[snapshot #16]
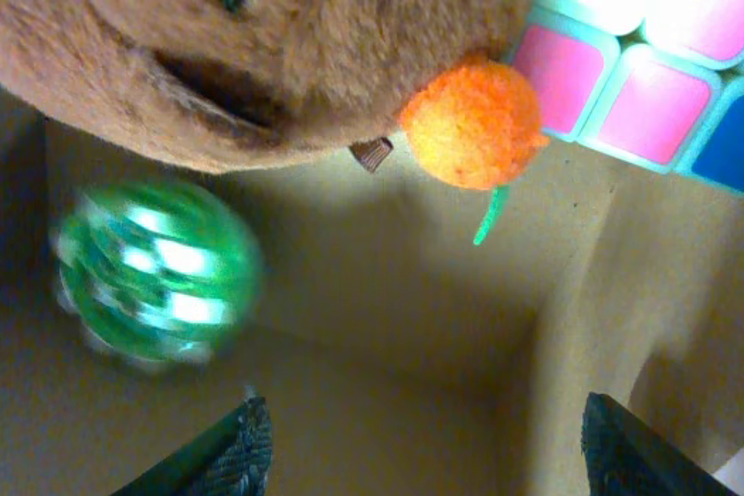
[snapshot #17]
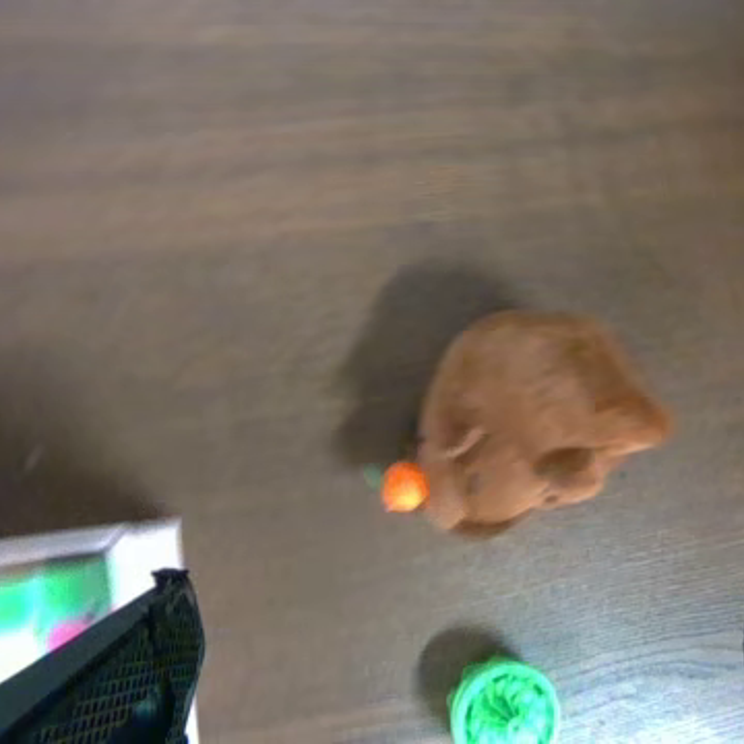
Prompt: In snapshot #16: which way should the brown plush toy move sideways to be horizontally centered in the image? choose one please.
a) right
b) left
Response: a

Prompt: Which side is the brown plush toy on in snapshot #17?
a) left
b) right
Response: b

